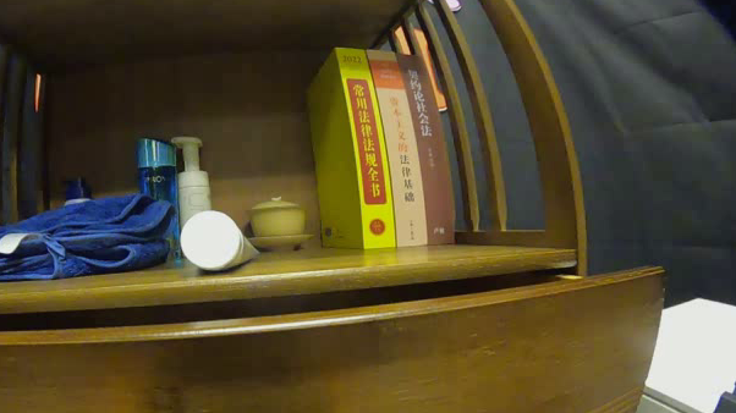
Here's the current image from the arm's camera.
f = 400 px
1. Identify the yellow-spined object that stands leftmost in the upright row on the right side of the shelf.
It is a thick book with Chinese writing on its spine.
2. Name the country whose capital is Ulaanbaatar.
Mongolia
3. Does the surface at (457,369) appear deeper in the image than the small lidded cup near (278,220)?
nope
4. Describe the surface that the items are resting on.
A brown wooden shelf
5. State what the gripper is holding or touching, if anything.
No gripper is visible in the photo, and nothing is seen being held.
6. Could you estimate how far the folded blue towel near (72,238) is from the camera? Report lengths in centimetres. Number only.
26.0
